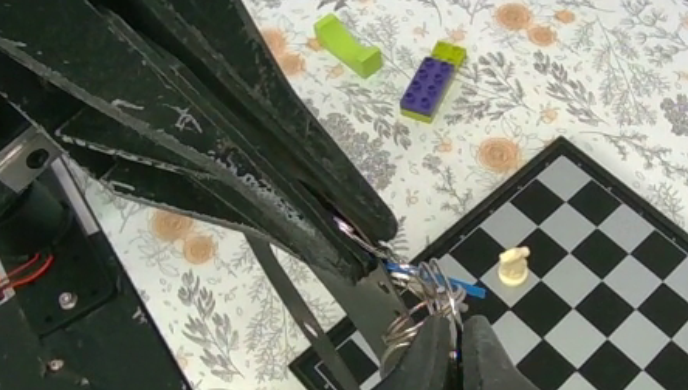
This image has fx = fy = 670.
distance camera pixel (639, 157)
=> ~0.598 m
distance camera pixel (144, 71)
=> ~0.143 m
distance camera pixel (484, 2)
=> ~0.731 m
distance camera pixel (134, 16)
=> ~0.147 m
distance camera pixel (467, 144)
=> ~0.633 m
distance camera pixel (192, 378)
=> ~0.552 m
